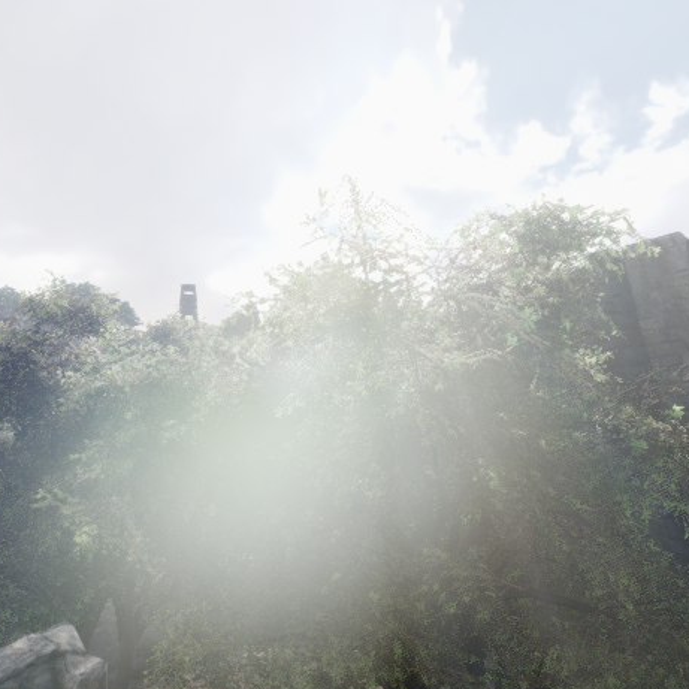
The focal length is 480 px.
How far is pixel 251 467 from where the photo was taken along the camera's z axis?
616cm

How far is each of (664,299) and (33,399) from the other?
14965 mm

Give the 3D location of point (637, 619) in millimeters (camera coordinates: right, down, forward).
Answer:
(3491, 3300, 6205)

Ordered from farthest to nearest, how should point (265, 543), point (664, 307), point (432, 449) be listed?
point (664, 307) → point (265, 543) → point (432, 449)

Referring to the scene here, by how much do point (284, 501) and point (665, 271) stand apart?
1154 cm

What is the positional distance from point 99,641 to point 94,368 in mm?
11435

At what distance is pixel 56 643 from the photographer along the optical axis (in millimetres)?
3225

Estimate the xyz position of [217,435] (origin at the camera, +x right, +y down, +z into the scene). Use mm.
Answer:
(-1697, 1177, 6210)

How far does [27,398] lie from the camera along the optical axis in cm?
958

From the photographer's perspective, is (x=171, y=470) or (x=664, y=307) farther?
(x=664, y=307)

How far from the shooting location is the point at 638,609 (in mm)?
6581

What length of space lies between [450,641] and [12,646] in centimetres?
602

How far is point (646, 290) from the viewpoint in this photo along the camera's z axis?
12763mm

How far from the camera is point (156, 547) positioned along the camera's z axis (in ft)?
28.8

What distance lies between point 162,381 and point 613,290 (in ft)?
40.3

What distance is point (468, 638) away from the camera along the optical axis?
300 inches

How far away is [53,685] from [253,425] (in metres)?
3.78

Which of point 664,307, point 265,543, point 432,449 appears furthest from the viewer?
point 664,307

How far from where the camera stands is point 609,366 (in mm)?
13653

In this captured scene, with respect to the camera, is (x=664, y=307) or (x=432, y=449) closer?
(x=432, y=449)

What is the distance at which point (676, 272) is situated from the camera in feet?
40.5

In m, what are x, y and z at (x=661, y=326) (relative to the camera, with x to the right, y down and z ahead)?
(7.82, -0.49, 12.51)
